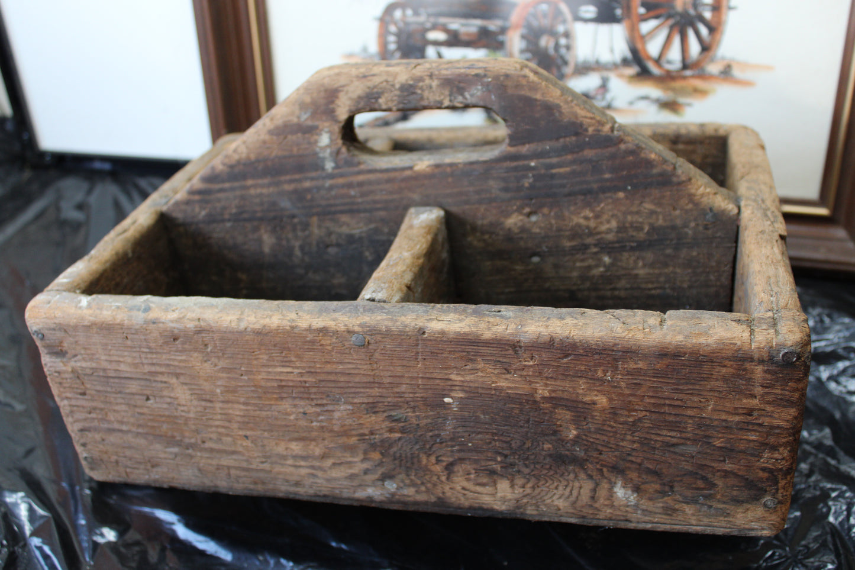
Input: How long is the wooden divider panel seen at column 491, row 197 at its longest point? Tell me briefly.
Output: around 32.5 centimeters
